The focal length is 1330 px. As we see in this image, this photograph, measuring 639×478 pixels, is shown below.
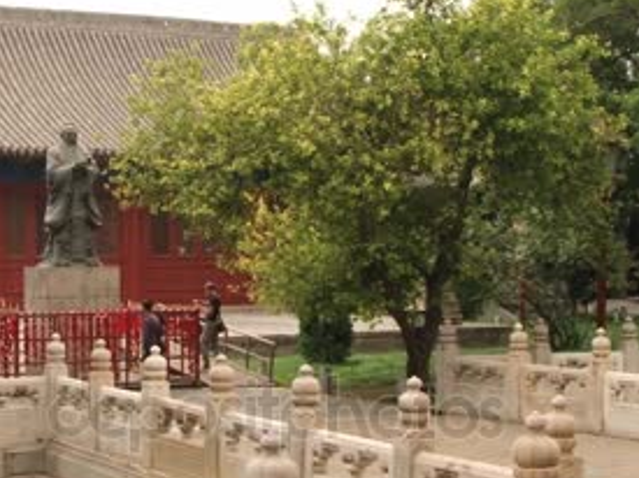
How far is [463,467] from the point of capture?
24.7ft

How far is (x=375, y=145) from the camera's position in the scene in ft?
47.2

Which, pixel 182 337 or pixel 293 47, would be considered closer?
pixel 293 47

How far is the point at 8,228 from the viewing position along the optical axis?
30.3 m

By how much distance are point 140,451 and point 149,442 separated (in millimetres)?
362

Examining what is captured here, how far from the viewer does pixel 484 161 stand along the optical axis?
14.5 m

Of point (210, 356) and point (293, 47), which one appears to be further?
point (210, 356)

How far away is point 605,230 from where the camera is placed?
18094 millimetres

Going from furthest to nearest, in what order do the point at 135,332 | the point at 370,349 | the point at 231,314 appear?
the point at 231,314 → the point at 370,349 → the point at 135,332

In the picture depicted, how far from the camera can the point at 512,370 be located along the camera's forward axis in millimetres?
14405

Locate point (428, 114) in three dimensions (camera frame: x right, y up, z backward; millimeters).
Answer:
(1160, 1322, -14290)

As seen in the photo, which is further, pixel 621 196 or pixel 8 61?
pixel 8 61

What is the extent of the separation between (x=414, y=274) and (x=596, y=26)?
988 cm

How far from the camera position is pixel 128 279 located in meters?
31.8

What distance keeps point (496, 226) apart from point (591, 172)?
2.30 meters

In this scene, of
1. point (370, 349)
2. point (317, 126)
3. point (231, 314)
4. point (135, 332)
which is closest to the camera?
point (317, 126)

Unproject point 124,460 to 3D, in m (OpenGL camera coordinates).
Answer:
(-1.78, -2.03, -12.09)

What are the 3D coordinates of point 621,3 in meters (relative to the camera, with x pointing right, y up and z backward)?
(4.73, 3.70, -21.19)

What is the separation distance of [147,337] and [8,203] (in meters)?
15.4

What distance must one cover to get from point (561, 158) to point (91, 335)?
6.20 meters

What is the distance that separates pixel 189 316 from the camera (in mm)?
17373

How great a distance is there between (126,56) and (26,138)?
560 cm

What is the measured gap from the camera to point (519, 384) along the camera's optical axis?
14334mm
